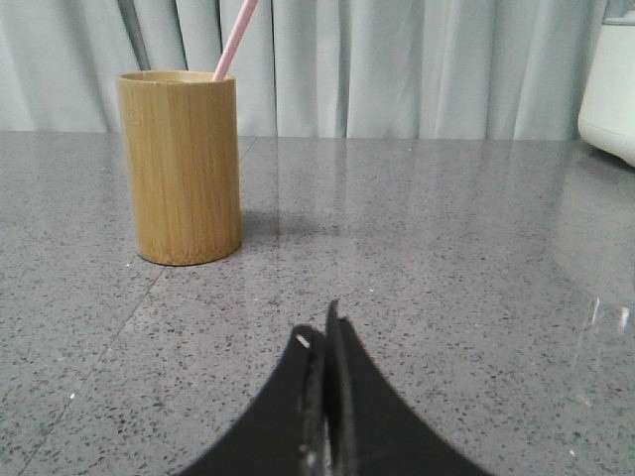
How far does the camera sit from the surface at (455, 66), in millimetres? 703 millimetres
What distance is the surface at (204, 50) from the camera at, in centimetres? 72.6 centimetres
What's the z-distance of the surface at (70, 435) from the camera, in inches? 8.4 inches
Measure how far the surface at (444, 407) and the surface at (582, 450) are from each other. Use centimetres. 5.8 centimetres
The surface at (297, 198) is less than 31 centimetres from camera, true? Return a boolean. false
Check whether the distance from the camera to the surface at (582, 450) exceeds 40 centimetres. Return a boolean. false
